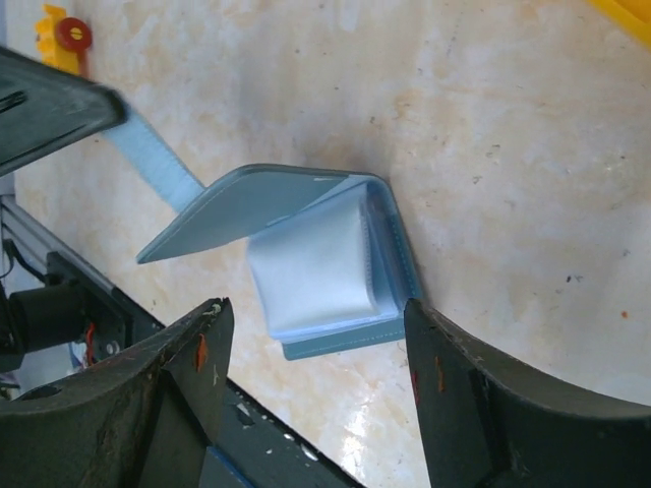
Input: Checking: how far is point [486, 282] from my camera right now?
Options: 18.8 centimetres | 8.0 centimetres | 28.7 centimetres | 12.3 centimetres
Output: 18.8 centimetres
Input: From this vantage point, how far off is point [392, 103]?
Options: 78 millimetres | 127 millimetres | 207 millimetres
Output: 207 millimetres
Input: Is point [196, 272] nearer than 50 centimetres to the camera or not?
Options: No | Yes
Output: Yes
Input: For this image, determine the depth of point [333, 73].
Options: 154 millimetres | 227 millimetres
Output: 227 millimetres
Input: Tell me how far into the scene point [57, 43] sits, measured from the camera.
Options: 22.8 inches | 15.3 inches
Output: 15.3 inches
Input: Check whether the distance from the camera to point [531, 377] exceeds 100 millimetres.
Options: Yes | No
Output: No
